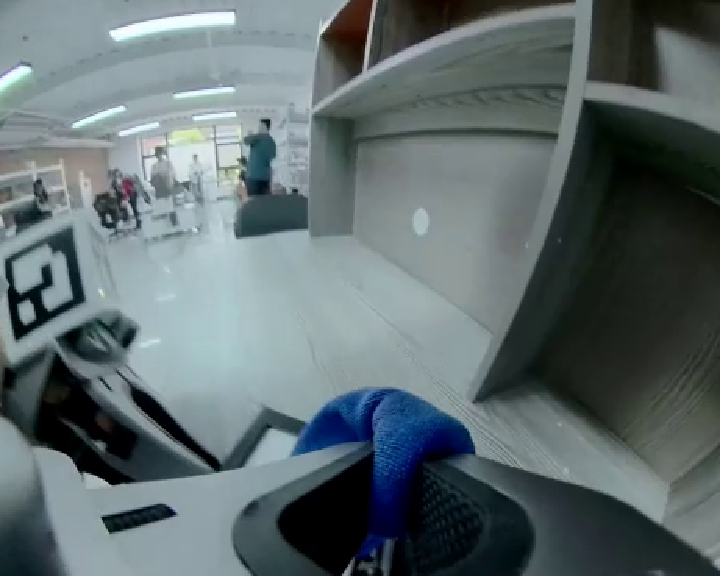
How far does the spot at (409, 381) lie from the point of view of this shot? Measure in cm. around 23.4 centimeters
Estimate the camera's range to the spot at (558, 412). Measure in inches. around 7.3 inches
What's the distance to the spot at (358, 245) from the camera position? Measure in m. around 0.650 meters
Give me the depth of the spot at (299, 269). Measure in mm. around 490 millimeters
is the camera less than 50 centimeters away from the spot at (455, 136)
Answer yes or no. yes
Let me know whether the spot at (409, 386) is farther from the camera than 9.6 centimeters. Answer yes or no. yes
